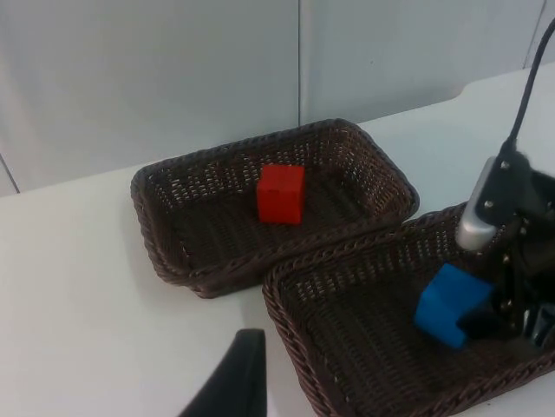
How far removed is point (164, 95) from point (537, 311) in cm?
47.9

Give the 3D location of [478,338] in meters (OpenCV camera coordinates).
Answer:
(0.178, 0.108, 0.482)

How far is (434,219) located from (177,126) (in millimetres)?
351

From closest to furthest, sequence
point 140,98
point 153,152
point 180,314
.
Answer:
point 180,314 < point 140,98 < point 153,152

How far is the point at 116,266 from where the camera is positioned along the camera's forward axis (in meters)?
0.599

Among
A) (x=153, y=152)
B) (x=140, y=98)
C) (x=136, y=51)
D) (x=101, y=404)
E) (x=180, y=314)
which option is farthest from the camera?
(x=153, y=152)

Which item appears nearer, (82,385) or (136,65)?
(82,385)

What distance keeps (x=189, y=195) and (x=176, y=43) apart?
6.98 inches

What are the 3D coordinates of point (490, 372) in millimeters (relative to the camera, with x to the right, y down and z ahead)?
(190, 139, 486)

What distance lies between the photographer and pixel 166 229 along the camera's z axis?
586mm

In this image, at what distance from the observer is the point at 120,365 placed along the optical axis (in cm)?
51.3

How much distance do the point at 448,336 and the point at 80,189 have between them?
1.576 feet

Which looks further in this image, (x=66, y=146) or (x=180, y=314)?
(x=66, y=146)

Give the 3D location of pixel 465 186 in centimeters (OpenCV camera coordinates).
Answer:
(23.6, -4.0, 68.3)

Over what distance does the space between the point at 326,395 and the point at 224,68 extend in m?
0.425

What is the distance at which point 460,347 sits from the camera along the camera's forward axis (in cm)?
50.4

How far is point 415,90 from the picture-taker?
0.821m

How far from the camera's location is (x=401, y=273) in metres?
0.564

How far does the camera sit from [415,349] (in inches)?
19.90

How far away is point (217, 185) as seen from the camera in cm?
64.4

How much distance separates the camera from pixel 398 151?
73.6cm

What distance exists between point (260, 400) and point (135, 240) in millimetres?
522
